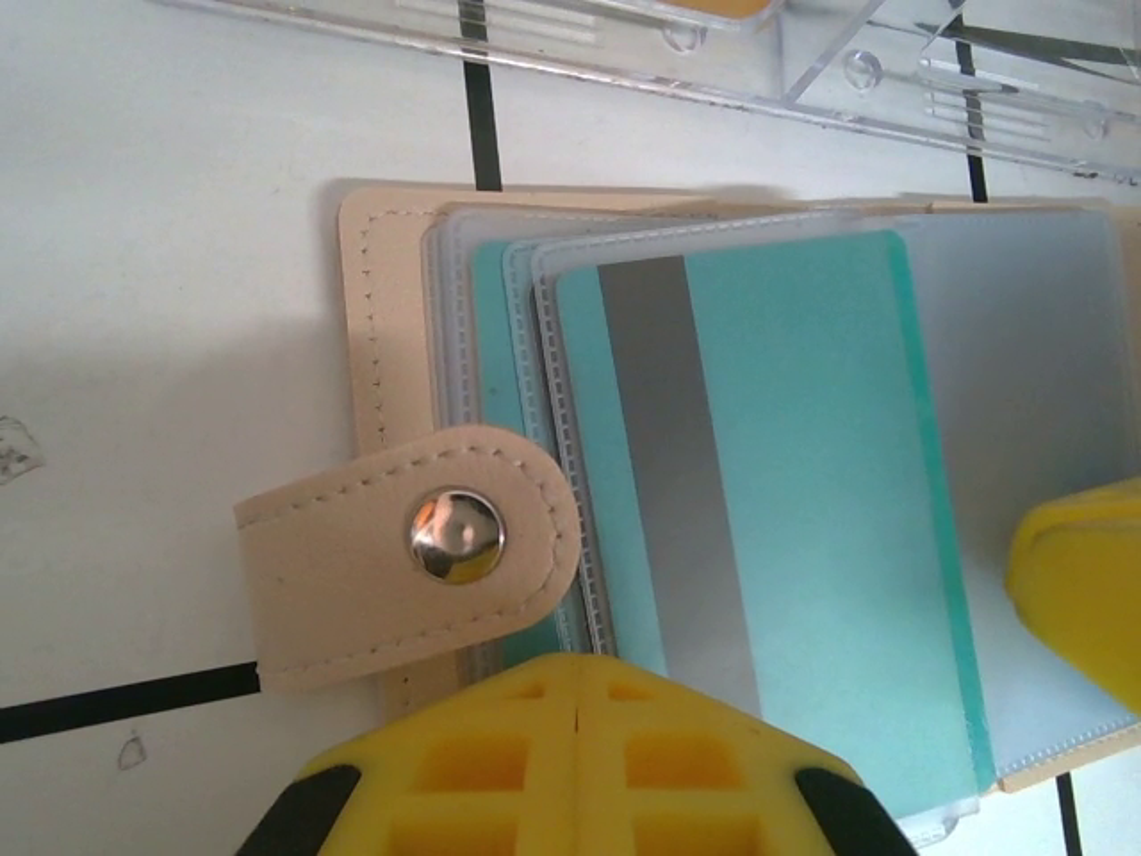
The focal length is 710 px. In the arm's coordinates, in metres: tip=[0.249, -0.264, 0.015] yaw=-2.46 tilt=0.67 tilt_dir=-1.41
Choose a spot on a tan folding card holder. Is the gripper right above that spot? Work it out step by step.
Tan folding card holder: at (384, 268)
Going straight down, the gripper lands at: (557, 675)
Offset right in the picture ≈ -0.026 m
Offset up in the picture ≈ 0.057 m
Picture right, in the arm's axes = (cos(yaw), sin(yaw)) = (cos(-2.46), sin(-2.46)) = (-0.777, -0.630)
Picture up, in the arm's axes = (-sin(yaw), cos(yaw)) = (0.630, -0.777)
Move = offset right * picture right + offset up * picture up = -0.026 * (-0.777, -0.630) + 0.057 * (0.630, -0.777) = (0.056, -0.028) m
New position = tip + move = (0.249, -0.264) + (0.056, -0.028) = (0.305, -0.292) m
Length of the move = sqrt(0.056^2 + (-0.028)^2) = 0.063 m
Lined up (within 0.02 m)? 0.063 >= 0.02, so no
